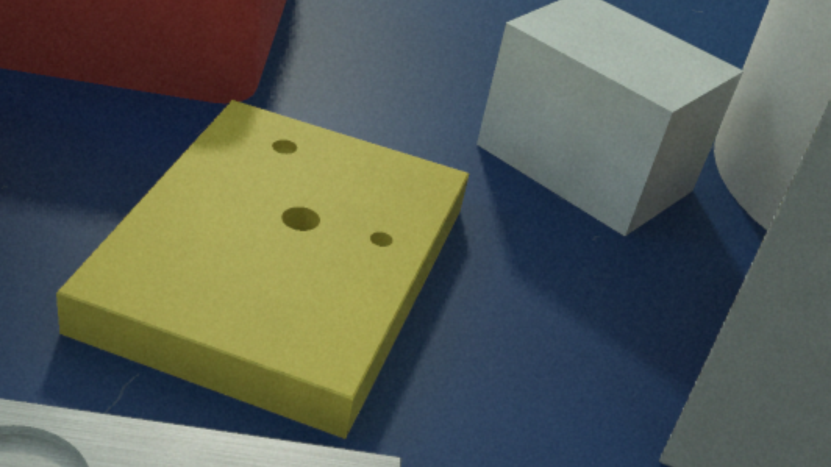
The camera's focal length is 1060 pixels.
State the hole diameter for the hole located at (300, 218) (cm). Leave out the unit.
1.1
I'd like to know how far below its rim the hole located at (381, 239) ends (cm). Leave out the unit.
0.3
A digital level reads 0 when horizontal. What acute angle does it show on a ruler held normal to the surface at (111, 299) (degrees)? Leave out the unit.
90
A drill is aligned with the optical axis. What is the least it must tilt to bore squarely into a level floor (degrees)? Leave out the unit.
53
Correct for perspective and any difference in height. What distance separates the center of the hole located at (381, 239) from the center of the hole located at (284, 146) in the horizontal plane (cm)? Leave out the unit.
5.0
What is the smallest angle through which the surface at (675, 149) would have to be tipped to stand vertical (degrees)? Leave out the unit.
0
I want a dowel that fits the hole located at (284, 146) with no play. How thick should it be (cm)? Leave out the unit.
0.8
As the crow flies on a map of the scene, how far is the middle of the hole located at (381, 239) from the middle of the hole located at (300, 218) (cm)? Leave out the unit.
2.4
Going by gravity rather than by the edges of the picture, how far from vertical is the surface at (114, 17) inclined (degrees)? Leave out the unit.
0
